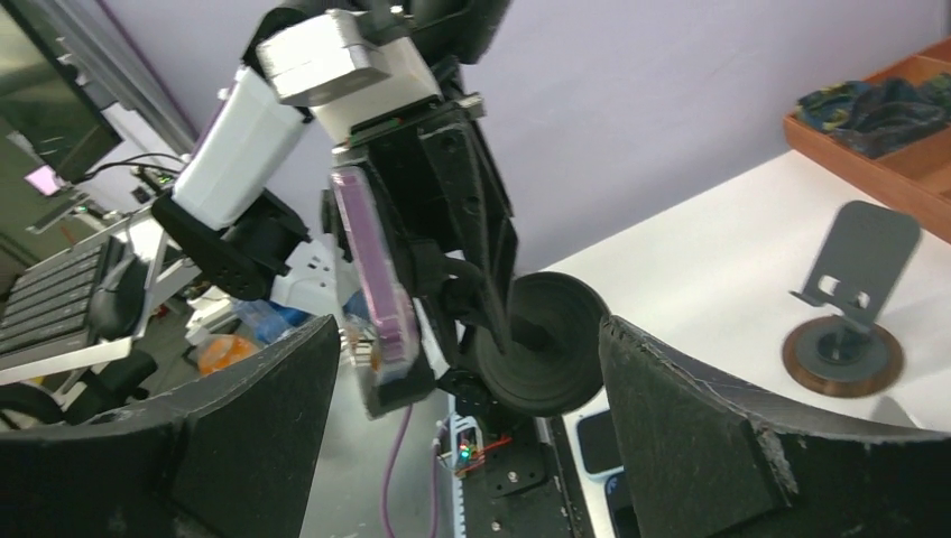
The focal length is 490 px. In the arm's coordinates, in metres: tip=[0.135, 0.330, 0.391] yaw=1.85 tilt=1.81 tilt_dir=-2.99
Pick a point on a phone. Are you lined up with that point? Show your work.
Phone: at (381, 330)
Spot straight below the gripper: below the image
Error right in the image ≈ -0.026 m
Error up in the image ≈ 0.001 m
Image right, in the arm's axes = (cos(yaw), sin(yaw)) = (cos(1.85), sin(1.85)) = (-0.276, 0.961)
Image up, in the arm's axes = (-sin(yaw), cos(yaw)) = (-0.961, -0.276)
Move = error right · image right + error up · image up = -0.026 · (-0.276, 0.961) + 0.001 · (-0.961, -0.276) = (0.006, -0.025) m
Goal = tip + move = (0.135, 0.330) + (0.006, -0.025) = (0.141, 0.305) m
Distance to move = √(0.006² + (-0.025)²) = 0.026 m
Lined up (within 0.02 m)? 0.026 ≥ 0.02, so no
